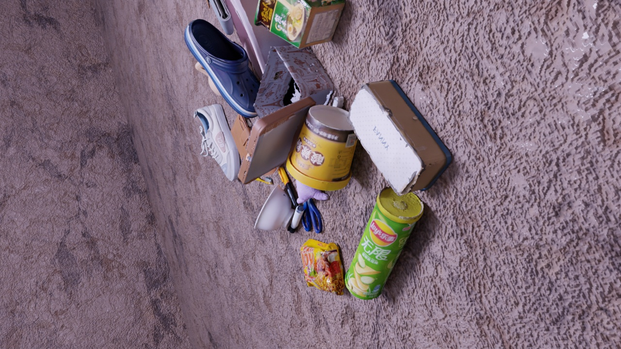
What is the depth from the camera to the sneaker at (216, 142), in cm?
131.4
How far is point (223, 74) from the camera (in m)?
0.96
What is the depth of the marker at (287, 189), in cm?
103.3
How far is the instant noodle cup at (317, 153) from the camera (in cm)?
77.8
